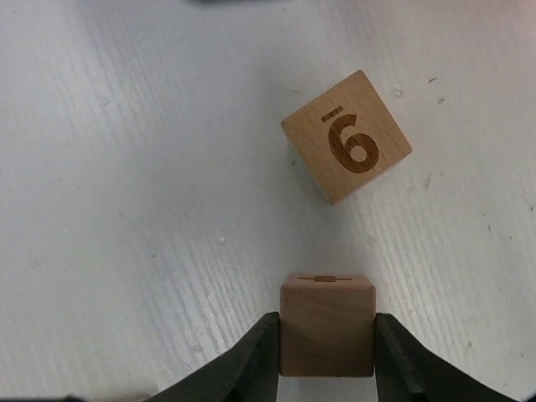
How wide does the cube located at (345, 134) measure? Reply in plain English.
29 millimetres wide.
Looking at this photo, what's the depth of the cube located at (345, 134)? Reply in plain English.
Depth: 138 millimetres.
